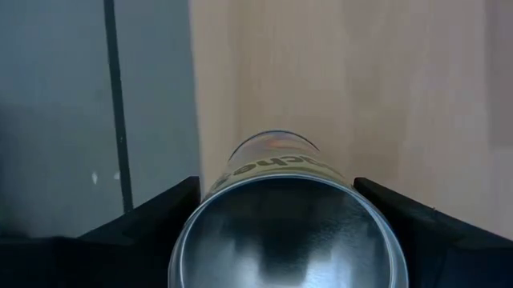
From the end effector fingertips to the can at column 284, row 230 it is 3 centimeters.
